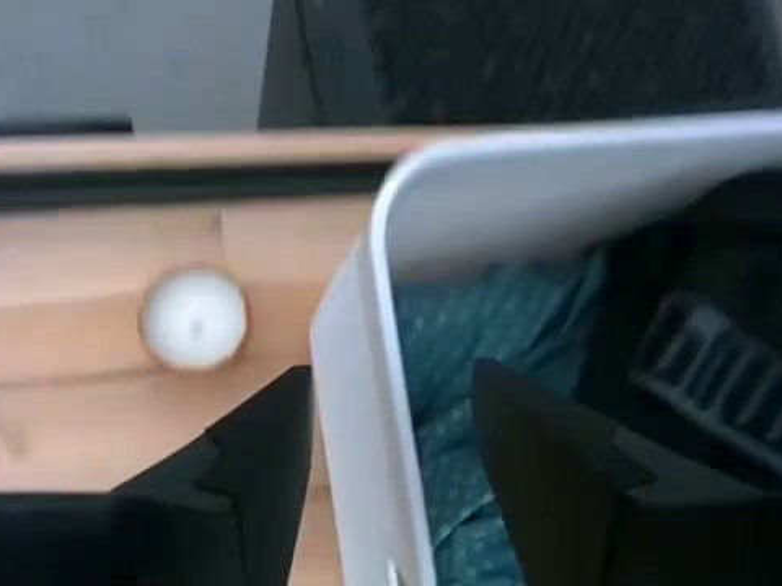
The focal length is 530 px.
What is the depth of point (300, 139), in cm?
33.2
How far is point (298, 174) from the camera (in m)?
0.329
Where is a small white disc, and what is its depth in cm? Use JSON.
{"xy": [194, 316], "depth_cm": 28.2}
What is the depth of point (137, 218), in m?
0.311
